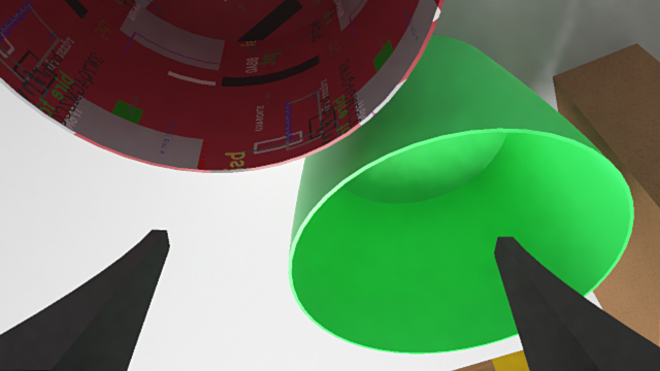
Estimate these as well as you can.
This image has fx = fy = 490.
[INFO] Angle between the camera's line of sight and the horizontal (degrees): 48
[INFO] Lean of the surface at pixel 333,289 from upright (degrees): 7
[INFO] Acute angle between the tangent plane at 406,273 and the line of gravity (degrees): 9
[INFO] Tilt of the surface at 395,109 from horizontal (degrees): 83
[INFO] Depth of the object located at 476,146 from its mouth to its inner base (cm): 9
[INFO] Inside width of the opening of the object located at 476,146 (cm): 13
